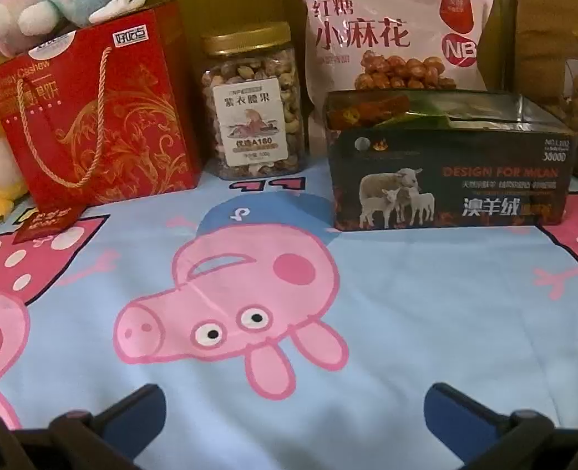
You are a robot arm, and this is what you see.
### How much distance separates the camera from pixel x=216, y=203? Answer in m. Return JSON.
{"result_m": 0.38}

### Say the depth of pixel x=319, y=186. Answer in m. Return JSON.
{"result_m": 0.38}

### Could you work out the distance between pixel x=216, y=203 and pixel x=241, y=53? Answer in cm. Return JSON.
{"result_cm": 14}

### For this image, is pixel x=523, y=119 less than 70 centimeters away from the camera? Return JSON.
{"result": true}

